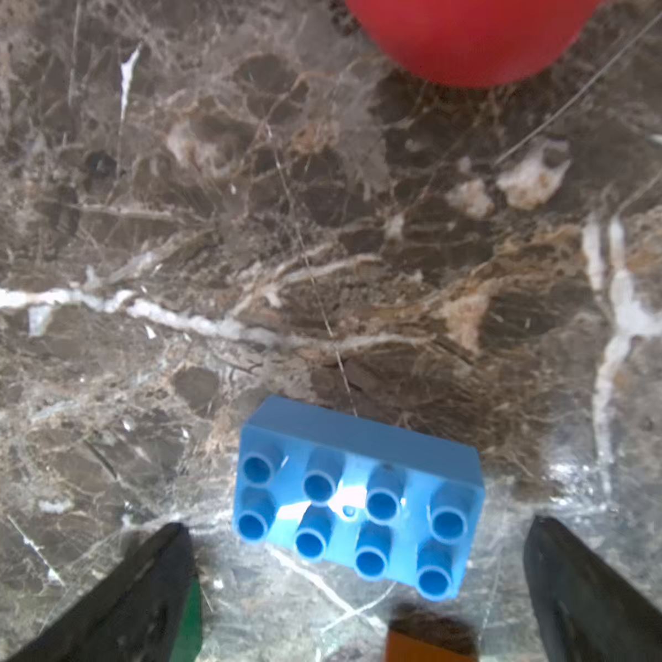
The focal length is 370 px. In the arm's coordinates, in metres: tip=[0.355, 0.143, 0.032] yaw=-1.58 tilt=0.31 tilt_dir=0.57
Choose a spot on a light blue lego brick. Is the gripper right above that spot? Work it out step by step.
Light blue lego brick: pixel (360, 492)
Spot straight below the gripper: (363, 540)
Gap right in the picture ≈ -0.001 m
Gap up in the picture ≈ 0.012 m
Picture right, in the arm's axes = (cos(yaw), sin(yaw)) = (cos(-1.58), sin(-1.58)) = (-0.009, -1.000)
Picture up, in the arm's axes = (-sin(yaw), cos(yaw)) = (1.000, -0.009)
Move = gap right × picture right + gap up × picture up = -0.001 × (-0.009, -1.000) + 0.012 × (1.000, -0.009) = (0.012, 0.001) m
Target = tip + move = (0.355, 0.143) + (0.012, 0.001) = (0.367, 0.144) m
Distance to move = √(0.012² + 0.001²) = 0.012 m
Lined up (within 0.02 m)? 0.012 < 0.02, so yes
